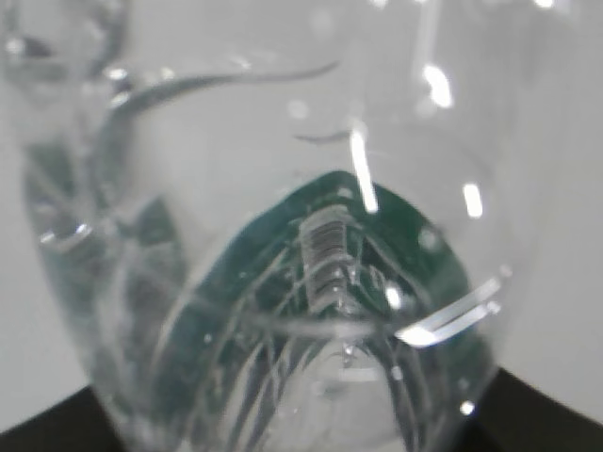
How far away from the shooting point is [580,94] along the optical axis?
1.006 ft

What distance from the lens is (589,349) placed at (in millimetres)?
280

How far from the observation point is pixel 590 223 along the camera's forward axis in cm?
29.2

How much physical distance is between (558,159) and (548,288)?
85 mm

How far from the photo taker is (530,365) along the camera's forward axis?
0.956ft

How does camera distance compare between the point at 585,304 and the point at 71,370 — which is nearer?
the point at 585,304

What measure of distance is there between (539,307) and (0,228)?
37.0 cm

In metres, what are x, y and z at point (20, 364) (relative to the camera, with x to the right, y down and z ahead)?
(-0.223, 0.123, 0.367)

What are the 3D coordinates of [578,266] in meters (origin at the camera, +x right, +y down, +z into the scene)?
(0.171, 0.036, 0.290)

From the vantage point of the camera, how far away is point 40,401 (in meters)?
0.39

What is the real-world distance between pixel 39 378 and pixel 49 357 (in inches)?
0.69

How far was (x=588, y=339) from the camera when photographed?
0.28 metres

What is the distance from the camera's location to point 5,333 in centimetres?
35.0

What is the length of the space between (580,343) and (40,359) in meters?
0.40

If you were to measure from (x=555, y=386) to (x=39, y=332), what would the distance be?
379mm

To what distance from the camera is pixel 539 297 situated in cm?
29.7

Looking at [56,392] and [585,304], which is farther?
[56,392]

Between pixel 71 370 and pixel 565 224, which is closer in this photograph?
pixel 565 224

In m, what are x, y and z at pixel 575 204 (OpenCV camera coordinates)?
(0.173, -0.002, 0.297)

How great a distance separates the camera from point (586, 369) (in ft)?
0.92

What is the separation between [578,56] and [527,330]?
18.4cm
